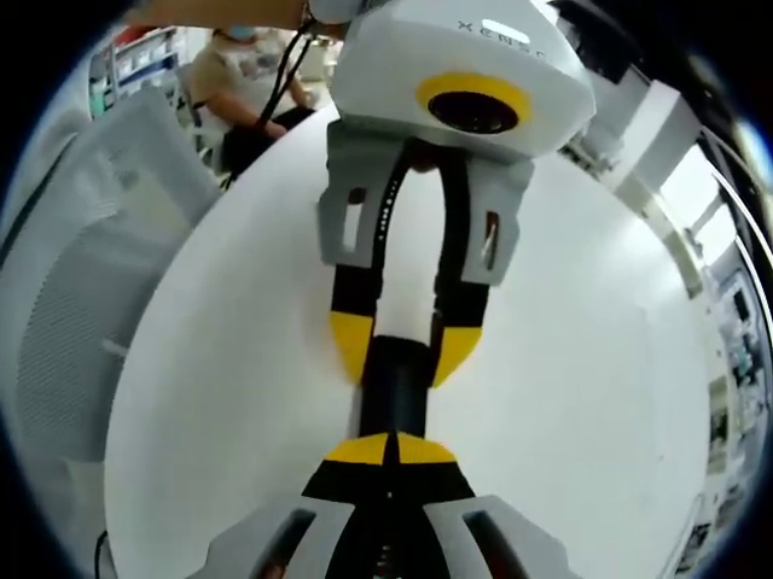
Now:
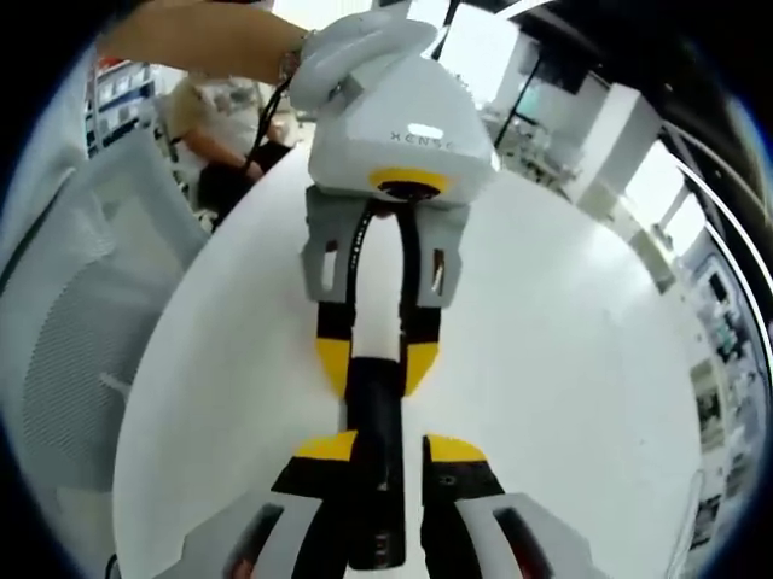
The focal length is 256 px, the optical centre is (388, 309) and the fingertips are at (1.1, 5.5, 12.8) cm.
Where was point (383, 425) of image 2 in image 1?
[403, 416]
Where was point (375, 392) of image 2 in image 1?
[396, 378]
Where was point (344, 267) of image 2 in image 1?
[372, 224]
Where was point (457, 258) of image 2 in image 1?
[514, 225]
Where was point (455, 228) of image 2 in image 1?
[516, 189]
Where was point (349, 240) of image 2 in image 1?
[380, 191]
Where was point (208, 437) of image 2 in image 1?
[208, 423]
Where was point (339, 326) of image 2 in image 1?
[361, 298]
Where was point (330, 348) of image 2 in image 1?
[347, 323]
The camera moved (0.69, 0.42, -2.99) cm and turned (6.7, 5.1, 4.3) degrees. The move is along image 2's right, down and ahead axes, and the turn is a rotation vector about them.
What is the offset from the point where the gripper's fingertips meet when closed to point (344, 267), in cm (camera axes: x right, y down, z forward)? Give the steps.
In image 1: (372, 224)
Lens distortion: small
Without the rotation = (372, 224) rotated by (-6.7, -5.1, -4.3) degrees = (345, 258)
Disparity in y = 258 - 267 = -9 px, too small to triangulate
Estimated depth ≈ 14.0 cm
Right of the camera = (x - centre x) * depth / focal length = (344 - 388) * 14.0 / 256 = -2.4 cm
Down from the camera = (y - centre y) * depth / focal length = (267 - 309) * 14.0 / 256 = -2.3 cm
From the fingertips = (right, down, depth) - fingertips = (-2.4, -2.3, 14.0) - (1.1, 5.5, 12.8) = (-3.5, -7.8, 1.2) cm
Between the fingers? no
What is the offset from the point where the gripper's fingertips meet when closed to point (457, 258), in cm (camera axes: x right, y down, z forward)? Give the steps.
In image 1: (514, 225)
Lens distortion: too large to triangulate
Estimated depth ≈ 14.5 cm
Right of the camera ≈ 4.1 cm
Down from the camera ≈ -3.0 cm
From the fingertips = (right, down, depth) - fingertips = (4.1, -3.0, 14.5) - (1.1, 5.5, 12.8) = (3.0, -8.5, 1.7) cm
Between the fingers? no
